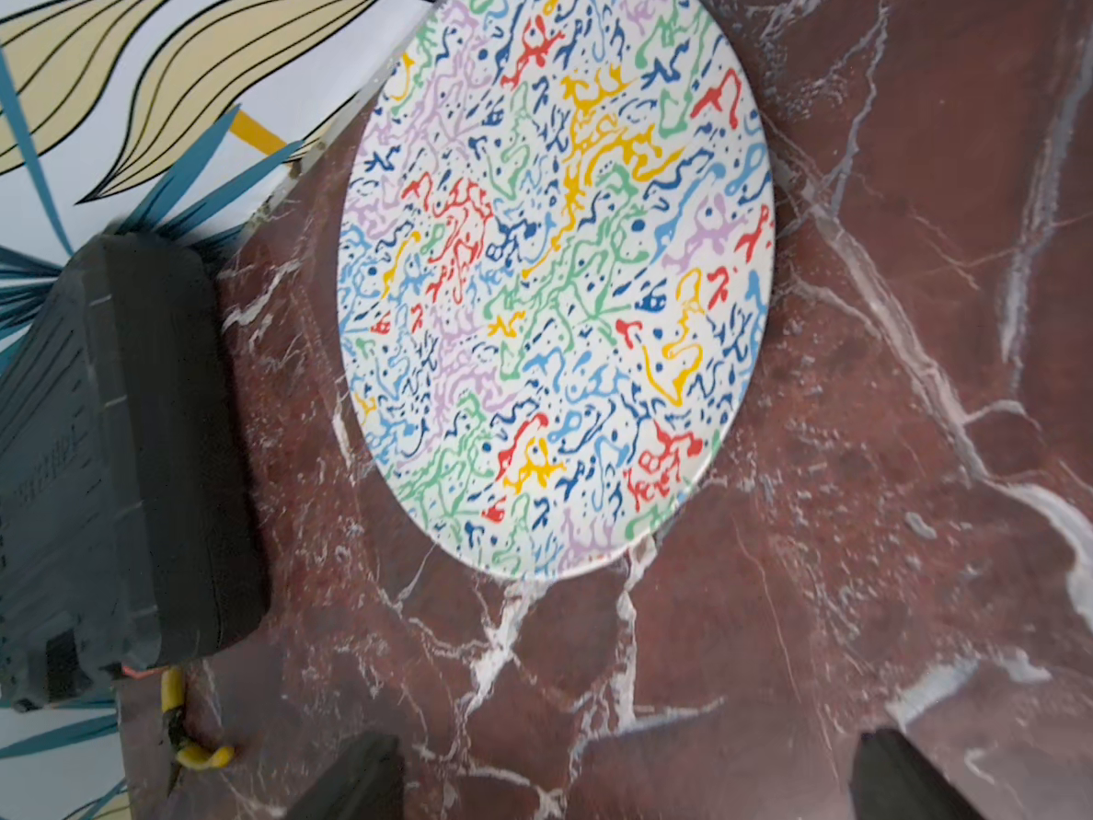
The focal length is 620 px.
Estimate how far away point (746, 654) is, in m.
0.238
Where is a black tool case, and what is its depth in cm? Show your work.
Position in the image: (128, 574)
Edges: (67, 266), (139, 669)
Span in pixels = √((139 − 67)² + (669 − 266)²) = 409 px
Real span ≈ 25.8 cm
Depth = focal length × real span ÷ span in pixels = 620 × 25.8 ÷ 409 = 39.1 cm
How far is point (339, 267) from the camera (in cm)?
35.3
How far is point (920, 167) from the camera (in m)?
0.201
